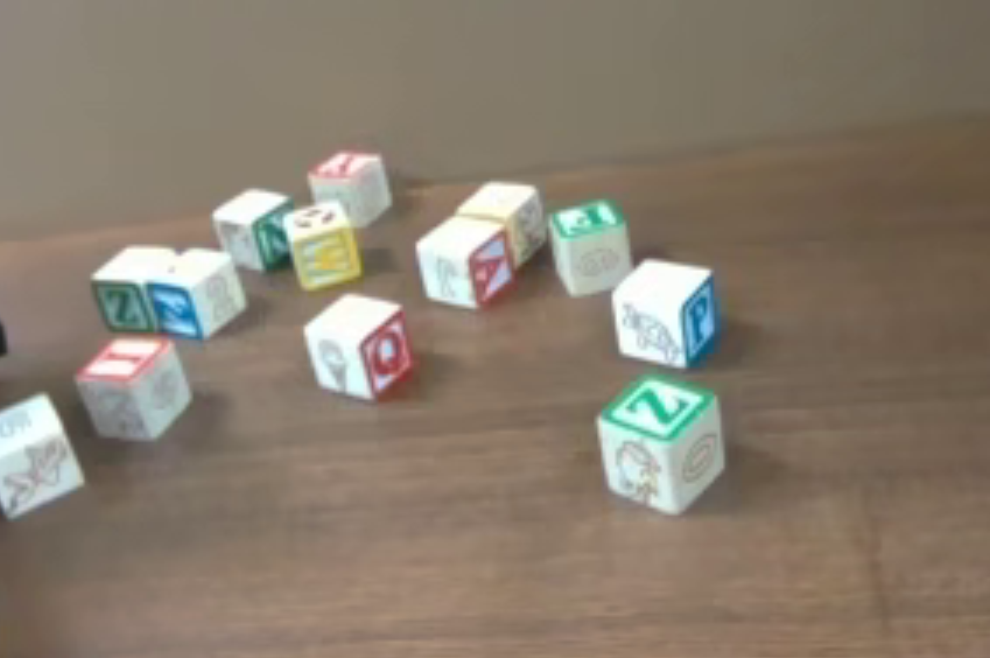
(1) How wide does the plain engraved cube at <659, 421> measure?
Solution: About 0.039m
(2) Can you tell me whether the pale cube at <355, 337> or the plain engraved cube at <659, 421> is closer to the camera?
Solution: The plain engraved cube
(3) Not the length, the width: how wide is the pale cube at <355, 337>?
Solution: About 0.041m
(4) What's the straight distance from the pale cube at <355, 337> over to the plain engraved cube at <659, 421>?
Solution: About 0.142m
